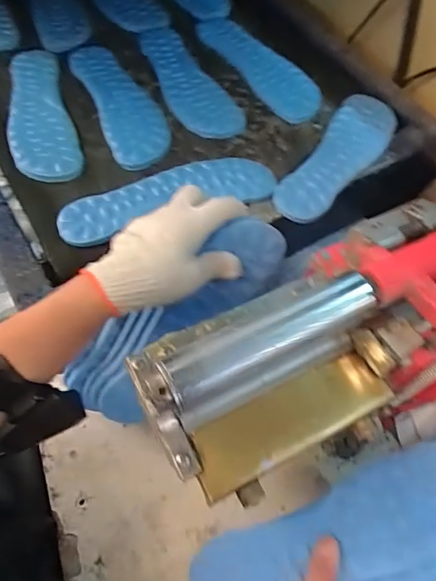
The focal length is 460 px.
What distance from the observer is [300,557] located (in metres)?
0.347

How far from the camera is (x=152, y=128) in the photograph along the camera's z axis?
60.0 cm

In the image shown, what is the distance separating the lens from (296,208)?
542mm

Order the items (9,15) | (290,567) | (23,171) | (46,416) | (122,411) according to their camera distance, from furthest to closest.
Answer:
(9,15)
(23,171)
(122,411)
(46,416)
(290,567)

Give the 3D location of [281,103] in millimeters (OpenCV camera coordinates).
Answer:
(89, -261, 657)

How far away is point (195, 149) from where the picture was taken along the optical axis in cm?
59.9

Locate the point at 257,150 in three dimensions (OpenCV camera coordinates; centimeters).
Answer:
(5.2, -18.2, 60.7)

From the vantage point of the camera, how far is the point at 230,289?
438mm

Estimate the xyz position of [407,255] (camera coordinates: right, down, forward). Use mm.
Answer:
(145, -26, 350)

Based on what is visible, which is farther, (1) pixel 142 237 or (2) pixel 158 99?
(2) pixel 158 99

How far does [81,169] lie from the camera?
1.878ft

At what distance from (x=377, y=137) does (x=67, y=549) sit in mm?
605

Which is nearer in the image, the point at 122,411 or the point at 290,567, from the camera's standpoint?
the point at 290,567

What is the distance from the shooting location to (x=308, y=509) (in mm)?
367

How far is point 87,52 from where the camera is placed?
68.9cm

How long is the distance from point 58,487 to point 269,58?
2.075 feet

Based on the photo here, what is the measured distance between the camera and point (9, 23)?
2.267 ft

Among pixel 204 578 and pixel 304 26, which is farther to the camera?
pixel 304 26

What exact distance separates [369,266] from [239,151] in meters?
0.315

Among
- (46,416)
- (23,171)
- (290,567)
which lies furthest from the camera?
(23,171)

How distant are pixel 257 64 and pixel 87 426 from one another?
0.554 metres

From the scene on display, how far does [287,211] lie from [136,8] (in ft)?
1.488

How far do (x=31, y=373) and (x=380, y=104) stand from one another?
1.836 ft
